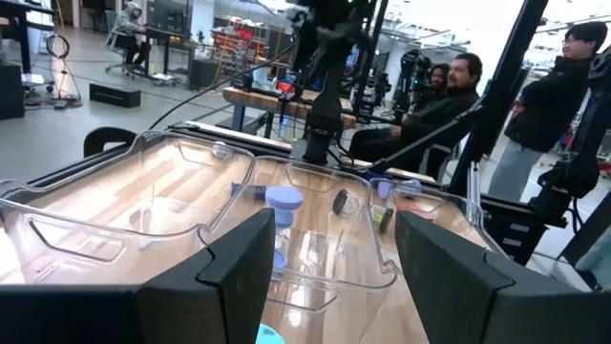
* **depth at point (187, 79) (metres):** 4.8
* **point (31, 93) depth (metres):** 3.5
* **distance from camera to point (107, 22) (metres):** 4.6
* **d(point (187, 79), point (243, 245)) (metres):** 5.3
